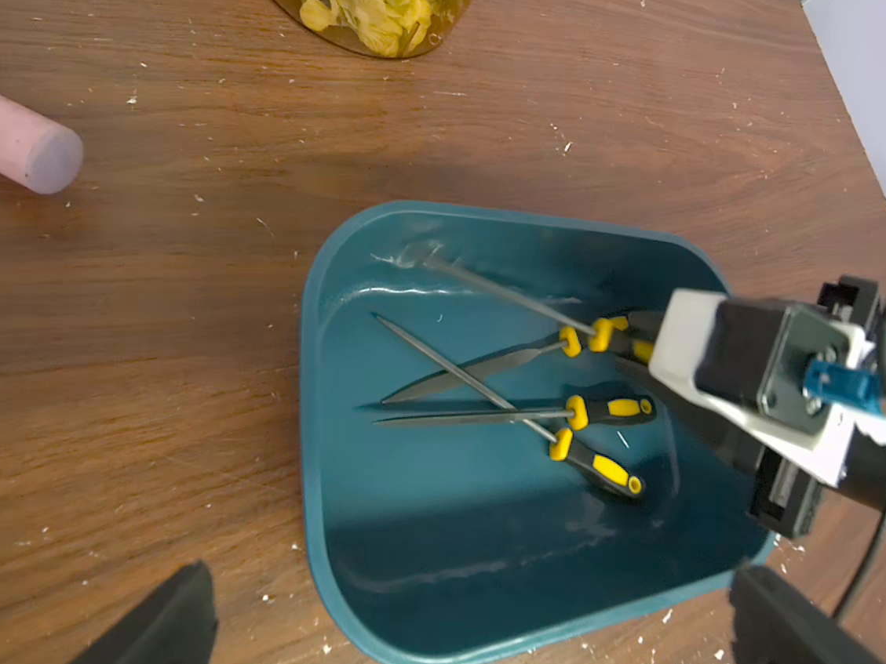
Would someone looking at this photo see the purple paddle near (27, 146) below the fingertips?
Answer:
no
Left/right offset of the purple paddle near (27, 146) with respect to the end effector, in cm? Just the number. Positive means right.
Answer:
-15.7
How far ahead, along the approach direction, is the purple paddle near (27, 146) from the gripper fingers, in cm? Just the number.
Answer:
12.6
